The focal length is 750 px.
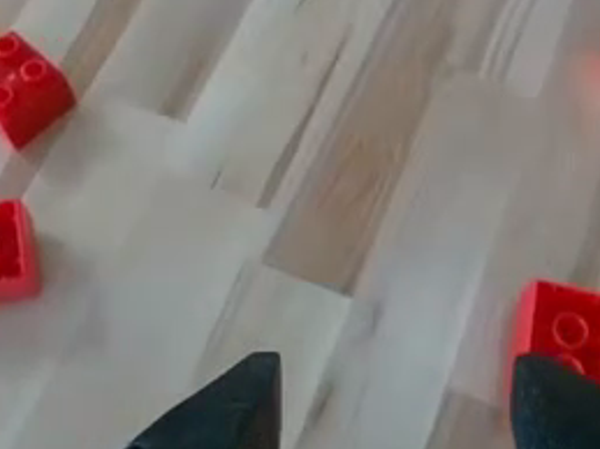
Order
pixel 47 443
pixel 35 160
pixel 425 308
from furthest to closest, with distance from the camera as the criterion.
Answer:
pixel 35 160 > pixel 425 308 > pixel 47 443

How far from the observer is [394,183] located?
0.31m

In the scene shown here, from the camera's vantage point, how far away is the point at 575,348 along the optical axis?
262 millimetres

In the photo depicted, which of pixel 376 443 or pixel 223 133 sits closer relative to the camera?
pixel 376 443

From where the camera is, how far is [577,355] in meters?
0.26

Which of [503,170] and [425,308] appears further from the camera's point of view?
[503,170]

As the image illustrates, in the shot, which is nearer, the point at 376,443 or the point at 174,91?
the point at 376,443

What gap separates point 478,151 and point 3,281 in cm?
19.3

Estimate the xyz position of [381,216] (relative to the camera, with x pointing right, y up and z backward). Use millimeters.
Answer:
(33, 3, -304)

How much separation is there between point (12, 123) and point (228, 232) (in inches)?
3.67

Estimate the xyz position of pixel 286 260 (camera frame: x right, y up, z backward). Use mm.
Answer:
(-5, -14, -295)

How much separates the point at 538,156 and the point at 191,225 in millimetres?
149

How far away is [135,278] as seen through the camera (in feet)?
0.95

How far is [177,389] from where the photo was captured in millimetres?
273

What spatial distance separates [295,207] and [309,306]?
4.2cm

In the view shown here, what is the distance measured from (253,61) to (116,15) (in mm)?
64

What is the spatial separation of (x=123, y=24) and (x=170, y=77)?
3.5cm

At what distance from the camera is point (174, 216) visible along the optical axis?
11.84 inches

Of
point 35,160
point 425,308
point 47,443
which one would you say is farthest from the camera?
point 35,160

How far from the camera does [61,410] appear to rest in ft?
0.88

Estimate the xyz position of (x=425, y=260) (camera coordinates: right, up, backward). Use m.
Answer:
(0.050, -0.014, -0.297)

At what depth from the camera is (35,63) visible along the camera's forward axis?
29.9 cm

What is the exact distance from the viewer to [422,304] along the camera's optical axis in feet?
0.95
